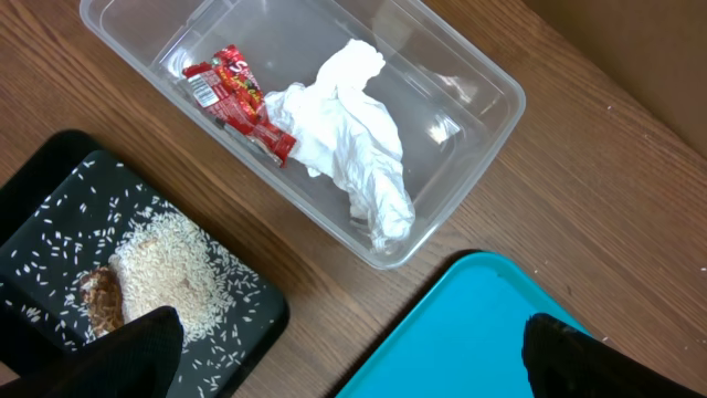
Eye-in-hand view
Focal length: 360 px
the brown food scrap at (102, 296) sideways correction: Left 230 mm.
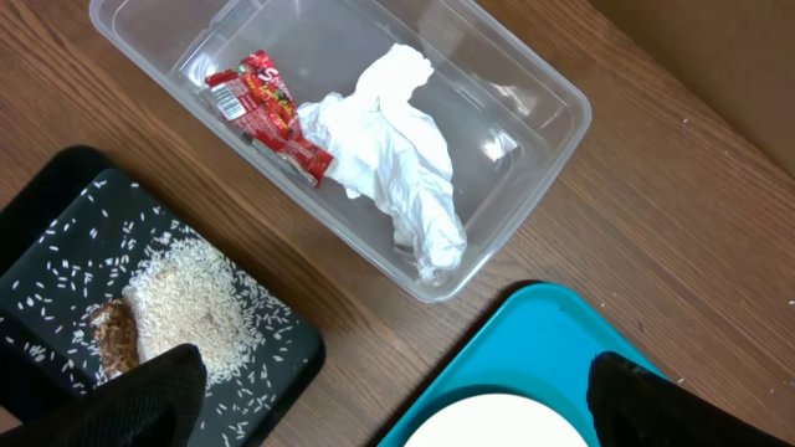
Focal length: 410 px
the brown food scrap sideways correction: Left 230 mm.
